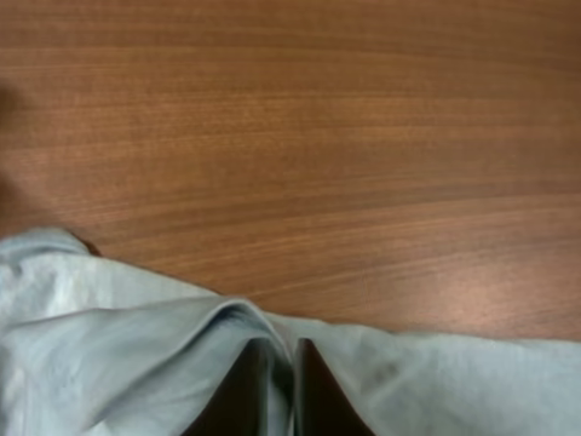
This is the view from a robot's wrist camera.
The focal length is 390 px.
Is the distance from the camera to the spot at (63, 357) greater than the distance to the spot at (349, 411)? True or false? true
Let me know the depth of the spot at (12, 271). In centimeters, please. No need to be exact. 20 cm
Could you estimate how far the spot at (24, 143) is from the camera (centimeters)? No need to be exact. 23 cm
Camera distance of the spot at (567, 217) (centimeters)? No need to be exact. 33 cm
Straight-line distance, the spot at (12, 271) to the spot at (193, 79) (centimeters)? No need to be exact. 16 cm
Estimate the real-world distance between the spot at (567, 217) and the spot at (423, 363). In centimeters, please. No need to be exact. 19 cm
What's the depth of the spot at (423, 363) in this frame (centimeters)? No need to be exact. 26 cm
